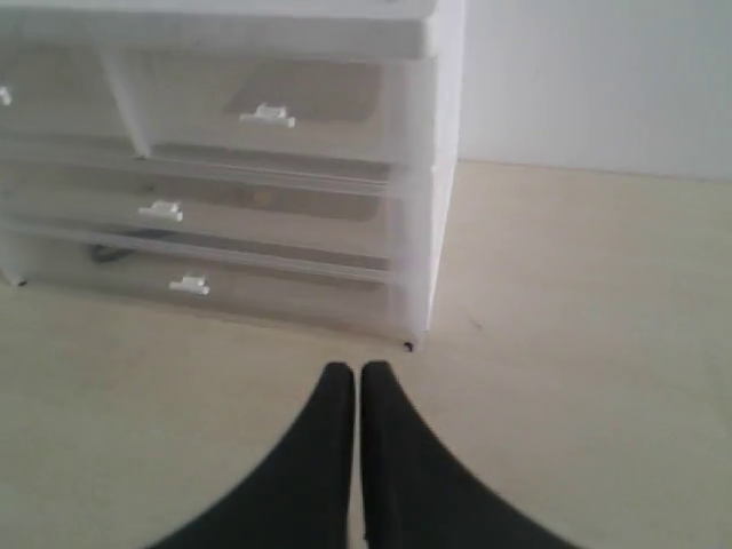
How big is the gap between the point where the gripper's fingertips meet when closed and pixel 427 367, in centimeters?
29.3

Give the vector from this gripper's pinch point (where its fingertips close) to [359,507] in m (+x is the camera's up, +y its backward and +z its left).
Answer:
(-0.016, 0.014, 0.000)

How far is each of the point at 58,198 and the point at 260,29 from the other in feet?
0.761

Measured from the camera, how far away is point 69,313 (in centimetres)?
45.7

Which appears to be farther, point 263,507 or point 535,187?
point 535,187

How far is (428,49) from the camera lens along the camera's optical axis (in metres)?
0.265

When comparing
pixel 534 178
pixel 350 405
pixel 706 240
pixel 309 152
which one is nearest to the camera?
pixel 350 405

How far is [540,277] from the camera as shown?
0.467 meters

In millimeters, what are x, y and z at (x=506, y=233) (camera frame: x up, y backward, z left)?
(15, -509, -128)

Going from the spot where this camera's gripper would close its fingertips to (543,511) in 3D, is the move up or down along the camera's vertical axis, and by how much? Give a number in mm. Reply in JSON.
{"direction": "down", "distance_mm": 119}

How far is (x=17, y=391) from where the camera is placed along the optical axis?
40.3cm

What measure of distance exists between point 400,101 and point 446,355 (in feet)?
0.658

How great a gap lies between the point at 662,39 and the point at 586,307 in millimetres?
235

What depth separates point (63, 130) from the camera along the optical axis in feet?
1.148

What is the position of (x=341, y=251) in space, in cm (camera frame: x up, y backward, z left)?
(0.0, -37.9, 1.5)

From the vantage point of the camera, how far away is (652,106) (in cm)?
51.5

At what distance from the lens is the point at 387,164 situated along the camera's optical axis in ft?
1.048

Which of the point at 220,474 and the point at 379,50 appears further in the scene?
the point at 220,474

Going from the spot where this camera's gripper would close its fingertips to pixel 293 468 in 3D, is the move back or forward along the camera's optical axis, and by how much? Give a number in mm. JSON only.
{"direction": "back", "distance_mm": 44}

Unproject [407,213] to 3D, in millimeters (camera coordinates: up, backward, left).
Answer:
(22, -339, -26)

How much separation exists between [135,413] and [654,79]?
1.634 ft

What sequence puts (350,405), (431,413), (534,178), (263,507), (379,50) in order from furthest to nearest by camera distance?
(534,178) → (431,413) → (379,50) → (350,405) → (263,507)

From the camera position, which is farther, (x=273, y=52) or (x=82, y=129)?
(x=82, y=129)

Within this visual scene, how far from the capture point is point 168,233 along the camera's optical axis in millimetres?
405

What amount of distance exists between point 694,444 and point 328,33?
327mm

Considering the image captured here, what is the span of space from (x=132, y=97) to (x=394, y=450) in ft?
0.987

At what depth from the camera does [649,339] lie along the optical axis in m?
0.417
